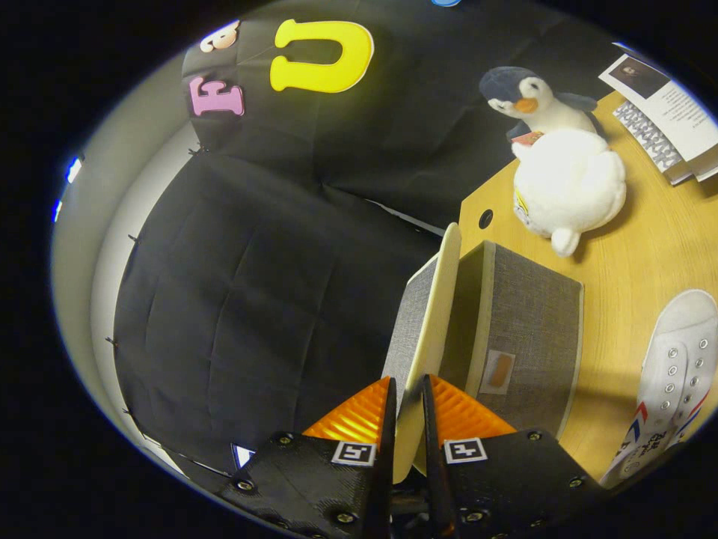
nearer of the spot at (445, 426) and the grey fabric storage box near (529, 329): the spot at (445, 426)
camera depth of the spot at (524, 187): 24.5 cm
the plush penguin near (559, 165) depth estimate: 18.0 cm
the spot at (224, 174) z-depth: 106.8 cm
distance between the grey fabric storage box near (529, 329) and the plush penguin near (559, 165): 21.3 cm
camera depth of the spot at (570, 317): 18.6 cm
